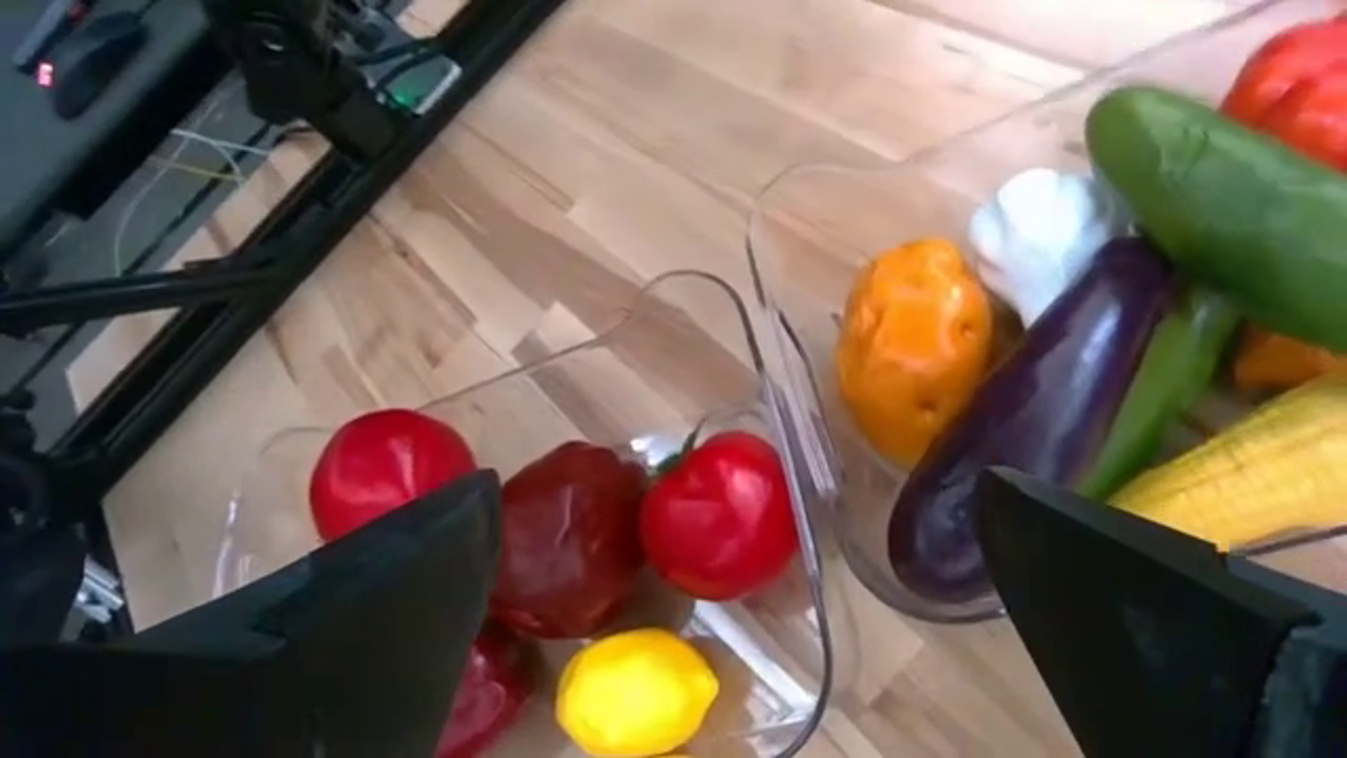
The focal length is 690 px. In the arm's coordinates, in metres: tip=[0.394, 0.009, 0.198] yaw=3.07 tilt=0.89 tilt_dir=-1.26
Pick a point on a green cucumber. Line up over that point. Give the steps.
Green cucumber: pixel (1234, 190)
Spot straight below the gripper: (923, 629)
Offset right in the picture ≈ 0.116 m
Offset up in the picture ≈ 0.107 m
Picture right, in the arm's axes = (cos(yaw), sin(yaw)) = (cos(3.07), sin(3.07)) = (-0.997, 0.072)
Picture up, in the arm's axes = (-sin(yaw), cos(yaw)) = (-0.072, -0.997)
Move = offset right · picture right + offset up · picture up = 0.116 · (-0.997, 0.072) + 0.107 · (-0.072, -0.997) = (-0.123, -0.098) m
New position = tip + move = (0.394, 0.009) + (-0.123, -0.098) = (0.271, -0.089) m
Distance to move = √((-0.123)² + (-0.098)²) = 0.157 m
Lined up already (within 0.02 m)? 0.157 ≥ 0.02, so no
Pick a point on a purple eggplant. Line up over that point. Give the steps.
Purple eggplant: pixel (1030, 411)
Spot straight below the gripper: (923, 629)
Offset right in the picture ≈ 0.050 m
Offset up in the picture ≈ 0.055 m
Picture right, in the arm's axes = (cos(yaw), sin(yaw)) = (cos(3.07), sin(3.07)) = (-0.997, 0.072)
Picture up, in the arm's axes = (-sin(yaw), cos(yaw)) = (-0.072, -0.997)
Move = offset right · picture right + offset up · picture up = 0.050 · (-0.997, 0.072) + 0.055 · (-0.072, -0.997) = (-0.054, -0.051) m
New position = tip + move = (0.394, 0.009) + (-0.054, -0.051) = (0.340, -0.042) m
Distance to move = √((-0.054)² + (-0.051)²) = 0.074 m
Lined up already (within 0.02 m)? 0.074 ≥ 0.02, so no
